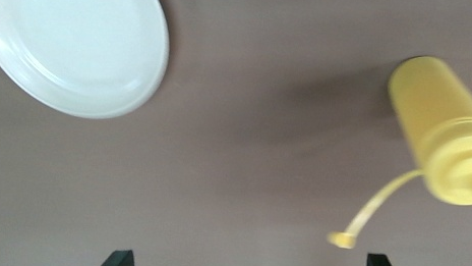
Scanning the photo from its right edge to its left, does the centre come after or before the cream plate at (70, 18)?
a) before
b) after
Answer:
a
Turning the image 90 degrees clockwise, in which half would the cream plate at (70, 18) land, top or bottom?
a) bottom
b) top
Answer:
b
